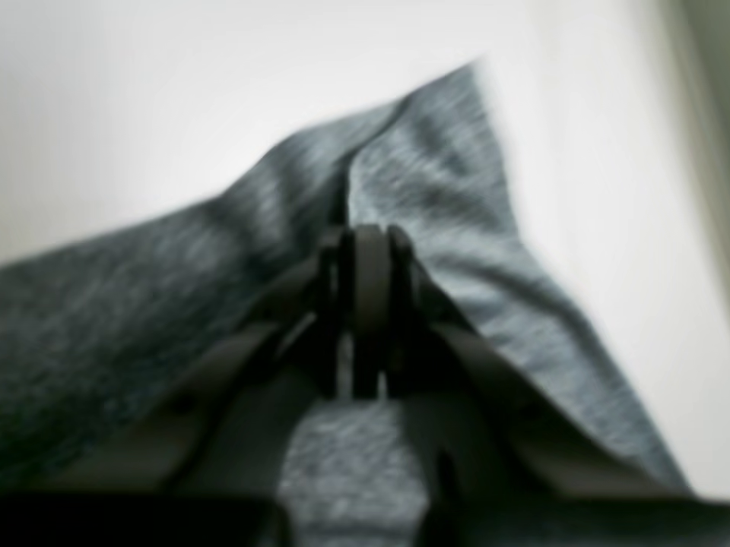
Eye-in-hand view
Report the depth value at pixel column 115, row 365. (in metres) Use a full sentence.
In this image, the depth of pixel column 115, row 365 is roughly 0.098 metres.
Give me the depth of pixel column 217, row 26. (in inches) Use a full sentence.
Looking through the camera, pixel column 217, row 26 is about 4.7 inches away.
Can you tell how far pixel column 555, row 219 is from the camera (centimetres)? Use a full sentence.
Pixel column 555, row 219 appears at a camera distance of 22.4 centimetres.
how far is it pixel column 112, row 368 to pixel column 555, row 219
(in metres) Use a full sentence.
A straight line from pixel column 112, row 368 to pixel column 555, row 219 would be 0.212 metres long.
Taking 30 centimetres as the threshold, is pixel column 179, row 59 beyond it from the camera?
no
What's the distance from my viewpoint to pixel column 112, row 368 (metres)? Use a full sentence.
Seen from the camera, pixel column 112, row 368 lies at a depth of 0.098 metres.
